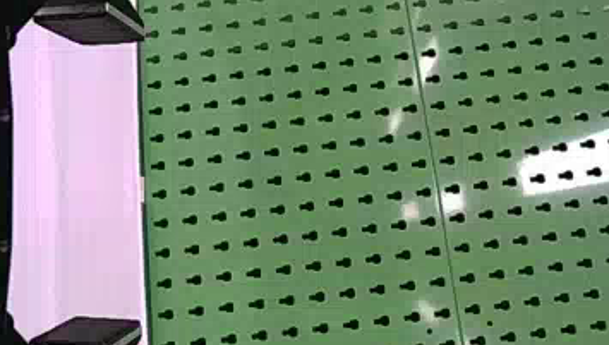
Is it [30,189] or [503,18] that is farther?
[503,18]

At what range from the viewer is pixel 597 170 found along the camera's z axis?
1.928ft

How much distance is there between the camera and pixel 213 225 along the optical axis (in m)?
0.606

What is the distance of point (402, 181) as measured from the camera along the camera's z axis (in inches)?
23.42

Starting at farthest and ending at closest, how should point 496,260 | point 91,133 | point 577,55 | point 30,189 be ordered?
point 577,55 → point 496,260 → point 91,133 → point 30,189

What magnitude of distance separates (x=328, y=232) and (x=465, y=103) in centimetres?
32.5

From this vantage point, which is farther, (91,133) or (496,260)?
(496,260)

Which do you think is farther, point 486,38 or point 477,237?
point 486,38

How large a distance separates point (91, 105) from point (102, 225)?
0.159 meters

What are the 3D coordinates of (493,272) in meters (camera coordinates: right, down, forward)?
(0.295, 0.156, 0.561)

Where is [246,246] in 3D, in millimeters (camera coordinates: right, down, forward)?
(-93, 118, 596)

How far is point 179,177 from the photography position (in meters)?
0.624

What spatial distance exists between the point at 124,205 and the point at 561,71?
29.20 inches

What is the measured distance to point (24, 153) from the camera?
382 mm

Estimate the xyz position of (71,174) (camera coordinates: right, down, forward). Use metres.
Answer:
(-0.273, 0.002, 0.445)

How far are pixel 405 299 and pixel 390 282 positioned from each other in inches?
1.35

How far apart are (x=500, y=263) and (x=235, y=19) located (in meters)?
0.598

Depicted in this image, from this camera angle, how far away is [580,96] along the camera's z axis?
60.5 centimetres

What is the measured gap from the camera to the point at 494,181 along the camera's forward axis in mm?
586

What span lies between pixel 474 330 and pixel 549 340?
0.378 feet

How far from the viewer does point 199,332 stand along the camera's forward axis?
1.862 feet

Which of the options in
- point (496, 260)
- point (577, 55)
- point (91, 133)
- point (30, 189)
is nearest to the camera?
point (30, 189)

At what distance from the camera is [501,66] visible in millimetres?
622
